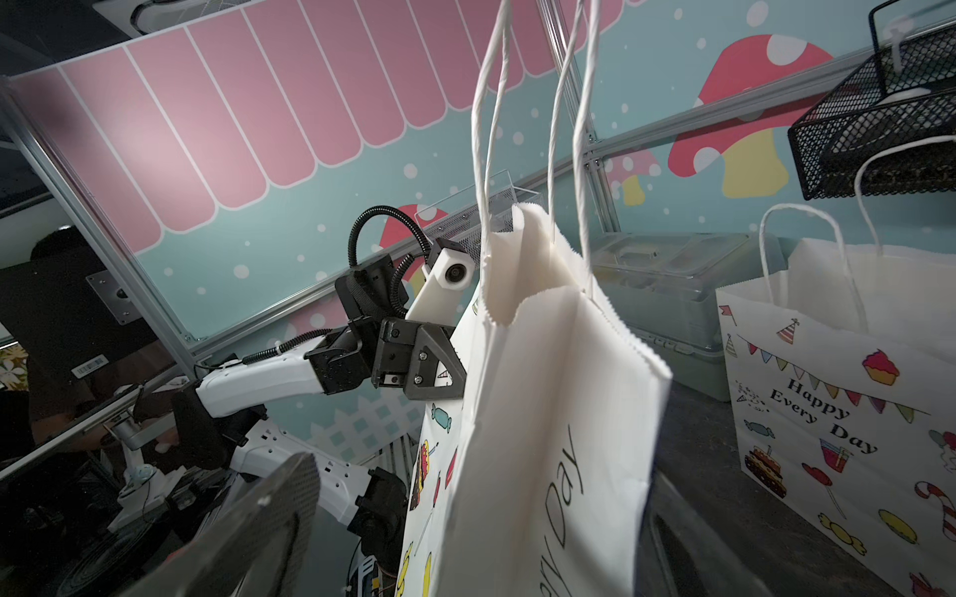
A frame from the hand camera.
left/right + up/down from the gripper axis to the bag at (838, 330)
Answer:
30.5 cm to the right, then 6.6 cm down
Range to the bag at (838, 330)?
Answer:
27.8 cm
